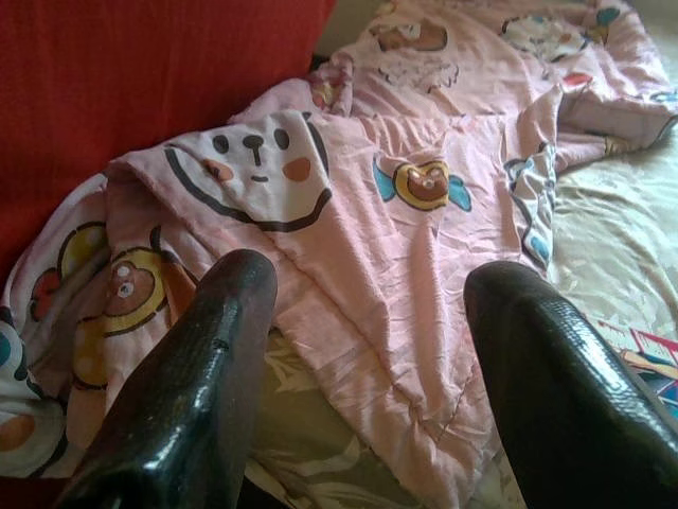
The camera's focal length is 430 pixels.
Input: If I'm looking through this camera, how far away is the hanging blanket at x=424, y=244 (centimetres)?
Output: 44.5 cm
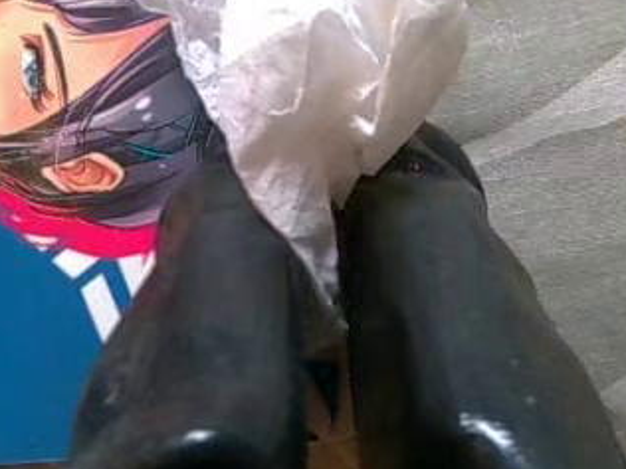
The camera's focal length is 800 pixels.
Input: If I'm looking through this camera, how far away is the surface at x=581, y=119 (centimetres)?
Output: 10.1 cm
